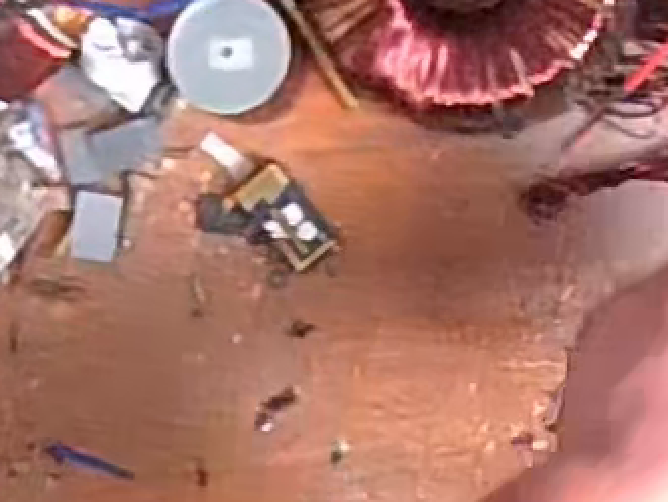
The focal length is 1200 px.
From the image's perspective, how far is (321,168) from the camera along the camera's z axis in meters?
0.541

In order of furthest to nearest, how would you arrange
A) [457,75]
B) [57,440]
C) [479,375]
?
[57,440]
[479,375]
[457,75]

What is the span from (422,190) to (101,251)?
0.497 feet

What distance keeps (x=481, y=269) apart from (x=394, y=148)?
0.066 m

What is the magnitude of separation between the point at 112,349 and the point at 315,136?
0.449ft

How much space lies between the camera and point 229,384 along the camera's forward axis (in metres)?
0.555

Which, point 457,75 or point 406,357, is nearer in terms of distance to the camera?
point 457,75

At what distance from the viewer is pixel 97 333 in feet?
1.865

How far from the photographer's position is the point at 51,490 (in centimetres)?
57.5

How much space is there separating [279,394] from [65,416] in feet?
0.339

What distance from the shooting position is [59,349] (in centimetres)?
57.5

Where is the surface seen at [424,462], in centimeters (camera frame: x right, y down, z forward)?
(4.0, 9.3, 52.8)

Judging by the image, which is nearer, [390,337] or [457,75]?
[457,75]

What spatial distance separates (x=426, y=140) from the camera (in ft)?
1.736

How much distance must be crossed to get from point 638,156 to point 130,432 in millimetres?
262

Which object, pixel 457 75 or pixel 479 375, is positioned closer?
pixel 457 75

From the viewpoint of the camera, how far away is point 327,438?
54.1cm

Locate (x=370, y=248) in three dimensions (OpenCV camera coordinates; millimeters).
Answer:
(16, -1, 537)

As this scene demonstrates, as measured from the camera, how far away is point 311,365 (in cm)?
54.5

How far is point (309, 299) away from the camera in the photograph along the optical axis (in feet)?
1.789

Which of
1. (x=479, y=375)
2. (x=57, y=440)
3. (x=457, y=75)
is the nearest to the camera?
(x=457, y=75)

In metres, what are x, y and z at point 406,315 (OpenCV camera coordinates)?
(0.032, 0.029, 0.533)

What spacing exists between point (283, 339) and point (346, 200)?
2.73 inches
